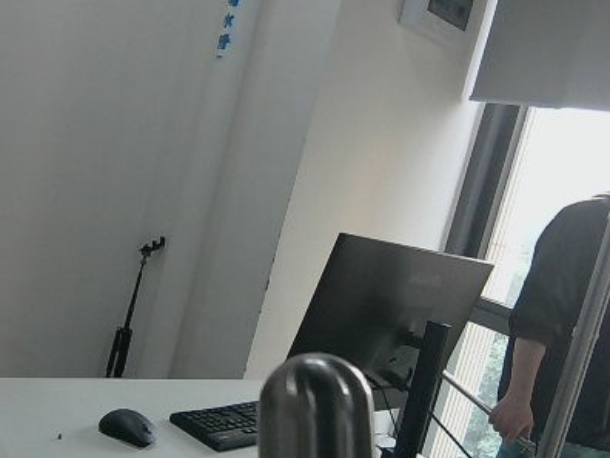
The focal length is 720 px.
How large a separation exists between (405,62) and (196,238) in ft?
3.40

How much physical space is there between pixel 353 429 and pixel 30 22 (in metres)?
2.65

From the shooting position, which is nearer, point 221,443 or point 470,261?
point 221,443

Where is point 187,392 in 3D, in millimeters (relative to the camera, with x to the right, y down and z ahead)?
(-262, 363, 1568)

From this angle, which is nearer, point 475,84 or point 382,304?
point 382,304

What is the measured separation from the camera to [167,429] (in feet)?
4.34

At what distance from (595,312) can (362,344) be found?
453 mm

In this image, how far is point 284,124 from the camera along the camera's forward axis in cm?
256.2

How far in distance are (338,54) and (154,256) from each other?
1.13 m

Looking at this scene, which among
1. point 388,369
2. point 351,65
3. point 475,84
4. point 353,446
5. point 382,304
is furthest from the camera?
point 475,84

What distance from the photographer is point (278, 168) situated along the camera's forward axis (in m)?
2.55

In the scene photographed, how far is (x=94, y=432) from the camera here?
48.06 inches

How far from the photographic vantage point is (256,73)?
2686mm

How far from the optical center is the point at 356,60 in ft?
8.41

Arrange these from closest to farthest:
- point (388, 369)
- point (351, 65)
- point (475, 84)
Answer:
point (388, 369) < point (351, 65) < point (475, 84)

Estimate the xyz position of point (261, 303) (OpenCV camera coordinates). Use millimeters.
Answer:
(-156, 263, 2531)

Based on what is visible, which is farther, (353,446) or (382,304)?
(382,304)

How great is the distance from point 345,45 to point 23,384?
1.64 m

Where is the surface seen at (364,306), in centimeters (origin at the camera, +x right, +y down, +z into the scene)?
(9.6, 12.6, 116.7)

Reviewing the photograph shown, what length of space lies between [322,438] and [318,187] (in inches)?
96.96

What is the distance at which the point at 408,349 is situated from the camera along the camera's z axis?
1.32m

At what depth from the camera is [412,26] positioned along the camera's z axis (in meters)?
2.69

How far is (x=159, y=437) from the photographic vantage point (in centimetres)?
127.5
